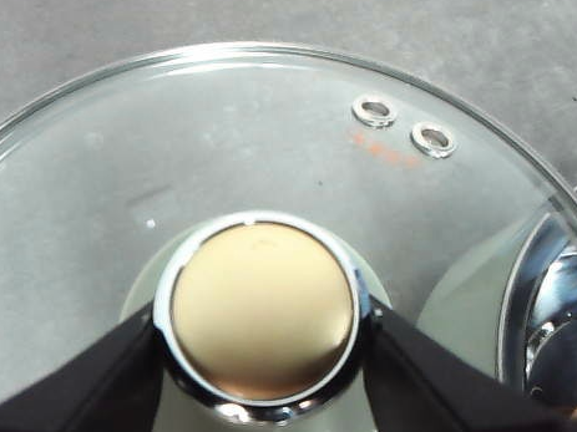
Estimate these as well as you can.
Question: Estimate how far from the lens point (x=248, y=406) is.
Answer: Looks like 0.102 m.

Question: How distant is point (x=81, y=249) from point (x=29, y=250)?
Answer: Straight line: 0.034 m.

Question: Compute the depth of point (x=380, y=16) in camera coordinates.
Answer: That's 0.483 m.

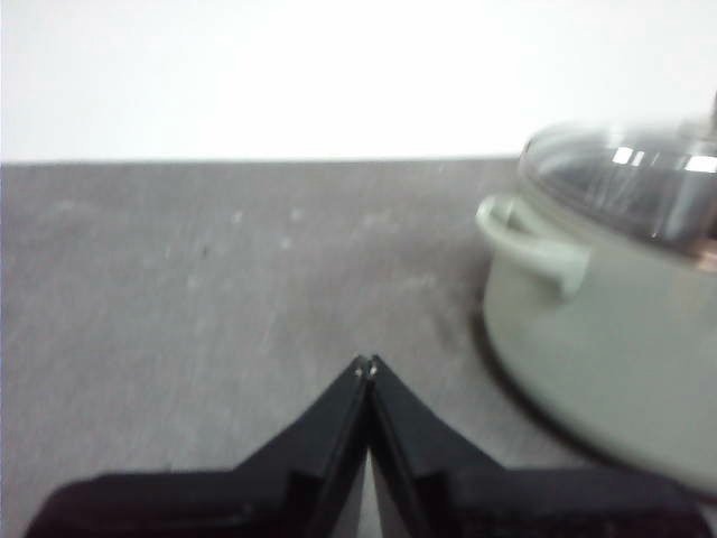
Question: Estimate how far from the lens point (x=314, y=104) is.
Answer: Looks like 0.725 m.

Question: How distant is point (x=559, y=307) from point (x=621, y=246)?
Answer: Straight line: 0.048 m.

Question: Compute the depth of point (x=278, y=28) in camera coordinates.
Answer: That's 0.668 m.

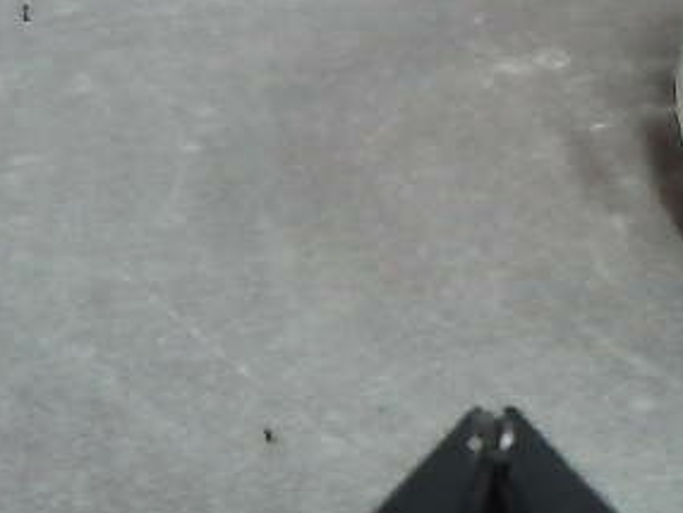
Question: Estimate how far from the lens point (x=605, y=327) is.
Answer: Looks like 0.299 m.

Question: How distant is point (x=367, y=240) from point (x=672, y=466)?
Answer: Straight line: 0.119 m.

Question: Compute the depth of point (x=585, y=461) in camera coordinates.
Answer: That's 0.261 m.

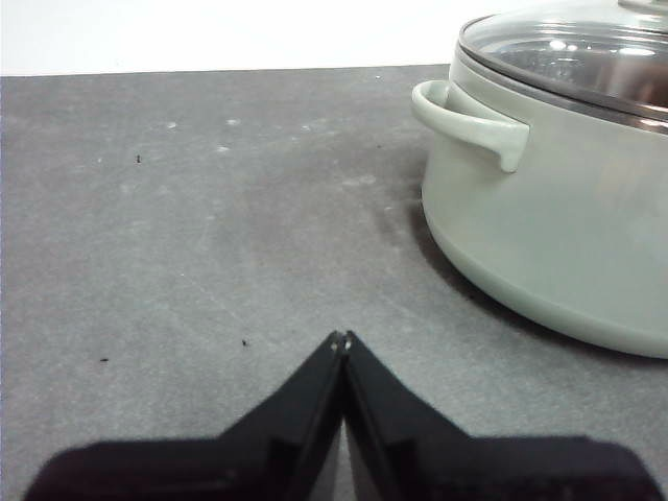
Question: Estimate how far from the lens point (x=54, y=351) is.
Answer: Looks like 0.256 m.

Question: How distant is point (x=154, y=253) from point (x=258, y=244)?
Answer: Straight line: 0.070 m.

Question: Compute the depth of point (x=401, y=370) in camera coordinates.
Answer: That's 0.257 m.

